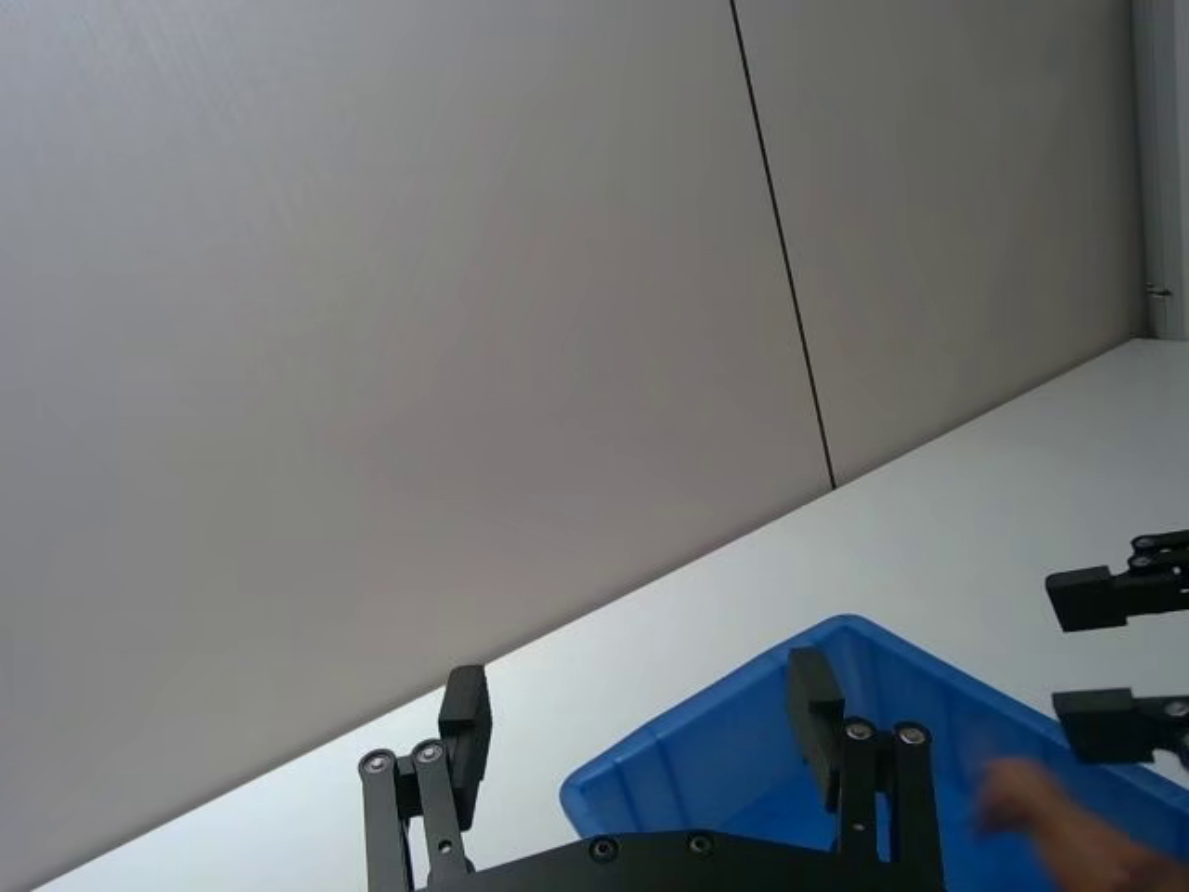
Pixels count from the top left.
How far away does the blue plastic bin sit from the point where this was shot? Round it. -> 14 inches
